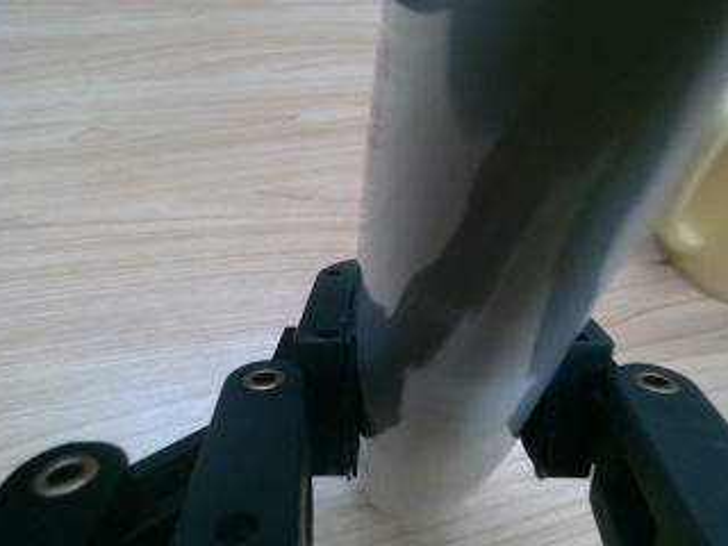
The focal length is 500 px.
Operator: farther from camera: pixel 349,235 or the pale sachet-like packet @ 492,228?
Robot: Pixel 349,235
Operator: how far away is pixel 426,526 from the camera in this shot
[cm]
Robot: Approximately 15.2 centimeters
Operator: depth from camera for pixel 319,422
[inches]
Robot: Approximately 3.2 inches
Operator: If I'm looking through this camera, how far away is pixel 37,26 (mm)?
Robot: Approximately 313 millimeters
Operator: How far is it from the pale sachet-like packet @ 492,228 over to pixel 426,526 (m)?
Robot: Approximately 0.130 meters
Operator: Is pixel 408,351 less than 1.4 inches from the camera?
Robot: Nope
